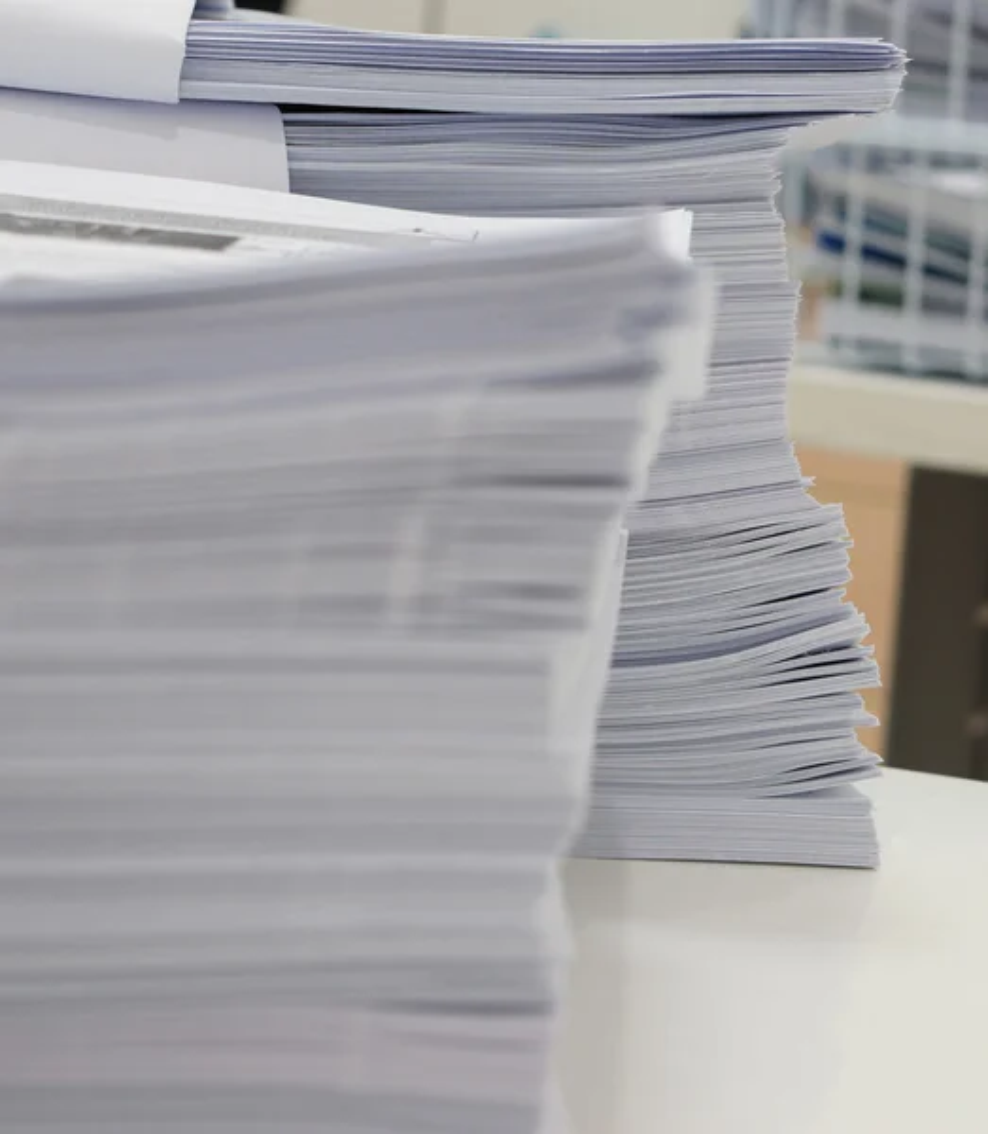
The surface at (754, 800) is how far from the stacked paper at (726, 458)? A straight line from the stacked paper at (726, 458) to the surface at (754, 800) would be 12.2 cm long.
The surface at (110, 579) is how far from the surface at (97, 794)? A straight line from the surface at (97, 794) to the surface at (110, 579) would be 5.8 cm long.
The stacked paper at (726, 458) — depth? The stacked paper at (726, 458) sits 83.7 cm from the camera.
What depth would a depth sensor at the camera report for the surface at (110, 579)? The picture puts the surface at (110, 579) at a depth of 63.7 cm.
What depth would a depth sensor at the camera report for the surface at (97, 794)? The surface at (97, 794) is at a depth of 64.0 cm.
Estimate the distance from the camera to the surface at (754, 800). In this image, the depth of the surface at (754, 800) is roughly 84.2 cm.
